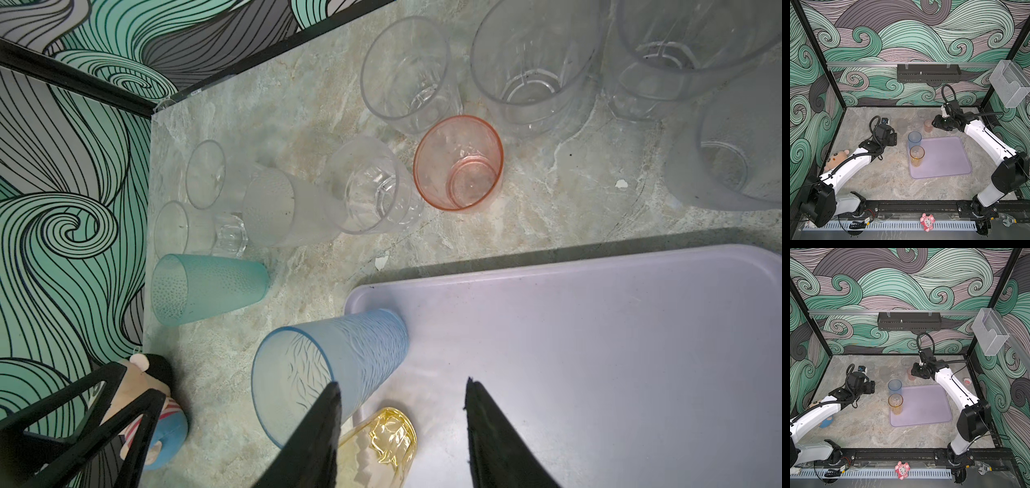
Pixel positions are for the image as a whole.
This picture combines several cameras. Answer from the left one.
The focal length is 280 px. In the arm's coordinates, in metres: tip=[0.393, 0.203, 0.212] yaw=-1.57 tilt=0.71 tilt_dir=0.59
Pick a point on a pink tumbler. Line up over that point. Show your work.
Pink tumbler: pixel (459, 162)
Going straight down, the gripper lands at: (484, 313)
Offset right in the picture ≈ -0.021 m
Offset up in the picture ≈ 0.148 m
Picture right, in the arm's axes = (cos(yaw), sin(yaw)) = (cos(-1.57), sin(-1.57)) = (0.001, -1.000)
Picture up, in the arm's axes = (-sin(yaw), cos(yaw)) = (1.000, 0.001)
Move = offset right * picture right + offset up * picture up = -0.021 * (0.001, -1.000) + 0.148 * (1.000, 0.001) = (0.148, 0.021) m
Goal = tip + move = (0.393, 0.203) + (0.148, 0.021) = (0.541, 0.224) m
Length of the move = sqrt(0.148^2 + 0.021^2) = 0.149 m
Lined up to begin with (within 0.02 m)? 0.149 >= 0.02, so no
